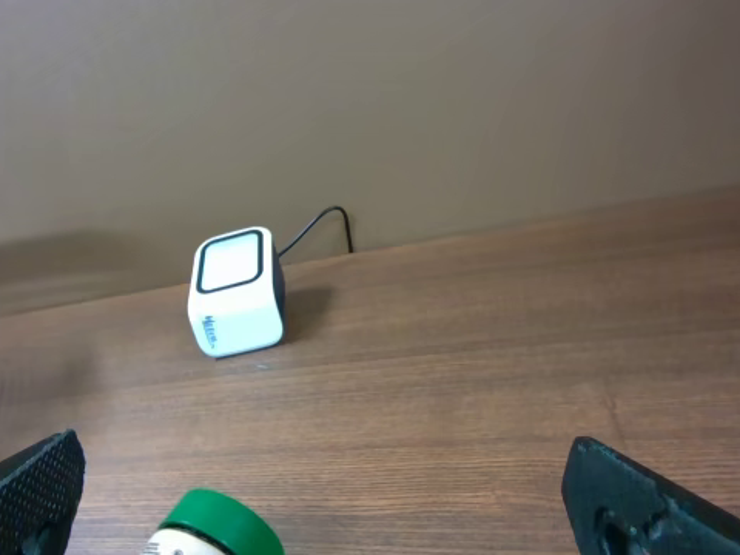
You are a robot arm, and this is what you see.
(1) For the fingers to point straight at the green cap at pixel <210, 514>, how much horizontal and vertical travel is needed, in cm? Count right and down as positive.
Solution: (-5.6, +13.6)
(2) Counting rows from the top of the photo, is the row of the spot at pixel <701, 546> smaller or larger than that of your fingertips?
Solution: larger
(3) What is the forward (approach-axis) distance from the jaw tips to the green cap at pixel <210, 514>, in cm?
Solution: 10.1
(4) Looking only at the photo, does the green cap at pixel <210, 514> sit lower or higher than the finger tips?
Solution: lower
